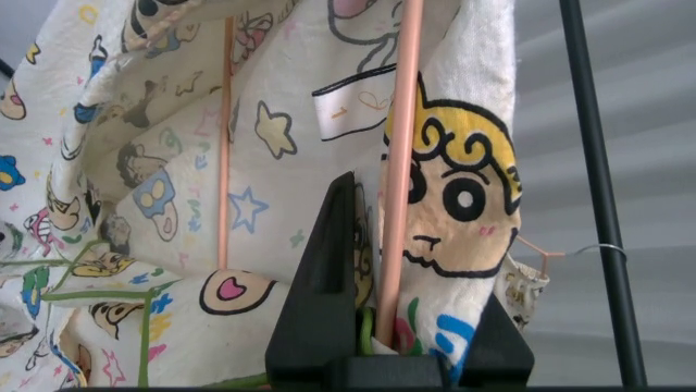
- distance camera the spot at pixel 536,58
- ~112.3 cm
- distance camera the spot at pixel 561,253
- ~100.3 cm
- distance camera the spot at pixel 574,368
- ~92.7 cm
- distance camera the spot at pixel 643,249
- ~88.7 cm
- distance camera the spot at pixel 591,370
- ~91.1 cm
